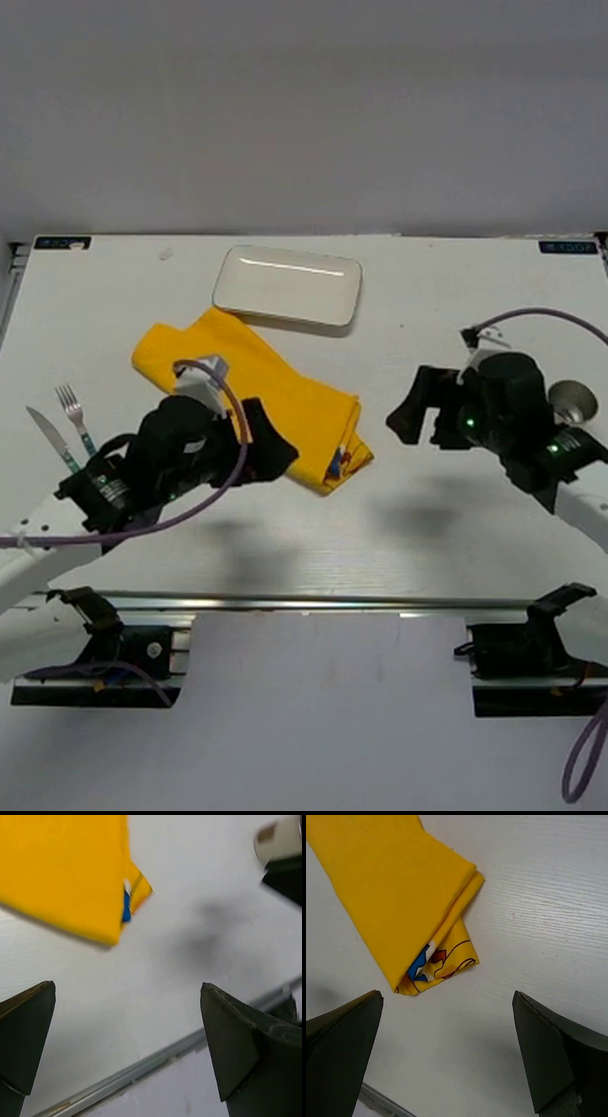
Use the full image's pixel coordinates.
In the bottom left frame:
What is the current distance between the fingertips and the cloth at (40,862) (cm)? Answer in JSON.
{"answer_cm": 17.8}
